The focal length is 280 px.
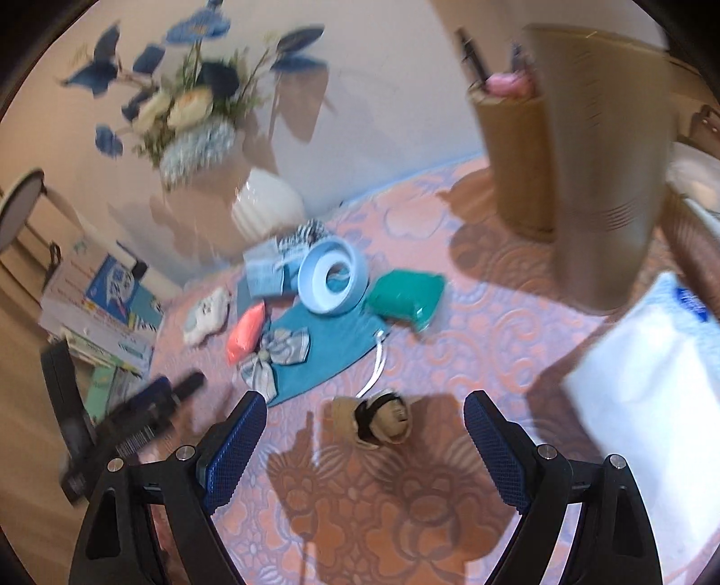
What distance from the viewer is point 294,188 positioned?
361 mm

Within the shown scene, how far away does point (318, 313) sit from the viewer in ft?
0.85

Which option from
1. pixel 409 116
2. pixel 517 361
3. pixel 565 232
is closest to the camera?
pixel 565 232

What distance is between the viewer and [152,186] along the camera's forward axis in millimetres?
327

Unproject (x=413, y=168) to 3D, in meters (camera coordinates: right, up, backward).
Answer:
(0.068, 0.205, -0.332)

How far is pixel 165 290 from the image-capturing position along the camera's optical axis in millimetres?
451

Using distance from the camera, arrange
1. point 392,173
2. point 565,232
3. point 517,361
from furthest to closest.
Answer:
1. point 392,173
2. point 517,361
3. point 565,232

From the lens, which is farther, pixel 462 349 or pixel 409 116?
pixel 409 116

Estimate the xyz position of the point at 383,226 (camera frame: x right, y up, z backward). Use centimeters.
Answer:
(2.2, 9.9, -28.4)

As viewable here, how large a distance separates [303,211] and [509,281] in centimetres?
27.0

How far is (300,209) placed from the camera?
337 millimetres

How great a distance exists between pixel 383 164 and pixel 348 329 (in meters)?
0.24

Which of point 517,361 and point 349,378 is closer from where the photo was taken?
point 517,361

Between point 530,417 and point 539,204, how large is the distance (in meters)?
0.14

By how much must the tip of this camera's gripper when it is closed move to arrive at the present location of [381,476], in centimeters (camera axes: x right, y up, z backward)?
(1.1, -6.5, -3.0)

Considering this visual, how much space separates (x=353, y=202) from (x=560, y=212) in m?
0.28

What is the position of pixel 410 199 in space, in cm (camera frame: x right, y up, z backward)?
(5.3, 13.2, -28.2)

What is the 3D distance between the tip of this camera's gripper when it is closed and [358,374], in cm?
8.0

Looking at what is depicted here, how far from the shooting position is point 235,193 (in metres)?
0.28

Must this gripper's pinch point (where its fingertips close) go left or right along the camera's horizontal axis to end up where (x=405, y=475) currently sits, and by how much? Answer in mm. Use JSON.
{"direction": "right", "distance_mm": 25}

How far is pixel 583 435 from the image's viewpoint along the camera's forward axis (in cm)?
11.0

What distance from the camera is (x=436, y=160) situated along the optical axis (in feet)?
1.05

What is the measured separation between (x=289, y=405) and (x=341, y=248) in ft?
0.48

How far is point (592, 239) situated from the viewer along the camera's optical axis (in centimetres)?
10.3

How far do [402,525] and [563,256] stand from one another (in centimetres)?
19.4

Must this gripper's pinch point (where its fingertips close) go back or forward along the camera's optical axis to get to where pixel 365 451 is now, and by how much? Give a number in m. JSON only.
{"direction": "forward", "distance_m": 0.044}

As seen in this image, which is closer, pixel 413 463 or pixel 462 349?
pixel 413 463
